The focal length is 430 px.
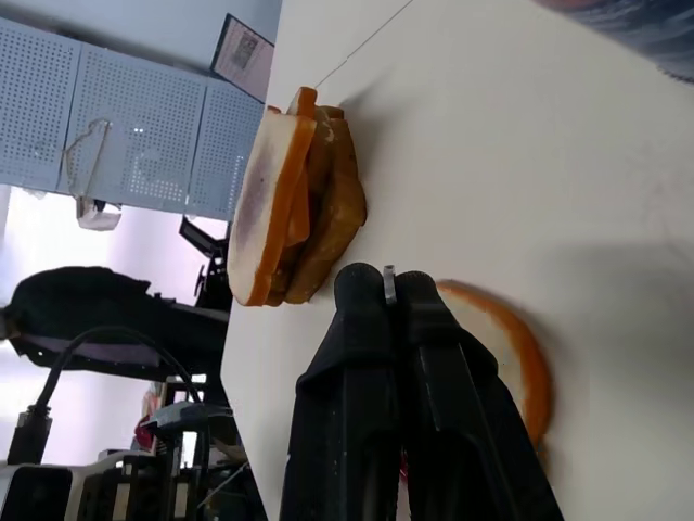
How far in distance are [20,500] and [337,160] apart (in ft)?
0.861

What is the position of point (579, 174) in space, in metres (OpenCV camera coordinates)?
(0.074, -0.027, 0.131)

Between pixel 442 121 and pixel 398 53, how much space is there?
8.6 centimetres

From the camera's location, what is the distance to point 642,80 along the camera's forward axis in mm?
116

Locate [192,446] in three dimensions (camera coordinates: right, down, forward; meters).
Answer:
(-0.106, 0.132, 0.298)

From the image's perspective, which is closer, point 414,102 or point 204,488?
point 414,102

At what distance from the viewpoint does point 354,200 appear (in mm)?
269

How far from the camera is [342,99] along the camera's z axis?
0.347m

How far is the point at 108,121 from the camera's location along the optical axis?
138.2cm

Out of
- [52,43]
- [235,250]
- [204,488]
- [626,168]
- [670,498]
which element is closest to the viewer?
[670,498]

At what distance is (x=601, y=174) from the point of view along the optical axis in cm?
12.4

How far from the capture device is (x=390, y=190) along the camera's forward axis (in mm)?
245

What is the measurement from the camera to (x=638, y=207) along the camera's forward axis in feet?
0.368

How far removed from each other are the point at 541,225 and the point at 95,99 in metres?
1.573

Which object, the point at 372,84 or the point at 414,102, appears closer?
the point at 414,102

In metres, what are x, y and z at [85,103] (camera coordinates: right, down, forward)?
(-0.827, -0.504, 1.343)

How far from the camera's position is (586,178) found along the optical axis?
12.8 centimetres

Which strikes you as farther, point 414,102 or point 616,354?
point 414,102

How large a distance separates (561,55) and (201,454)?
1.007ft

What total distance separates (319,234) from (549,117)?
6.44 inches

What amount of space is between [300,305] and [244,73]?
938mm

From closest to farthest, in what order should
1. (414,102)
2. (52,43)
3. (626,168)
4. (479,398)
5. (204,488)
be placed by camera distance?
(479,398)
(626,168)
(414,102)
(204,488)
(52,43)

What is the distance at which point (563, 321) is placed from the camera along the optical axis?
0.128 m
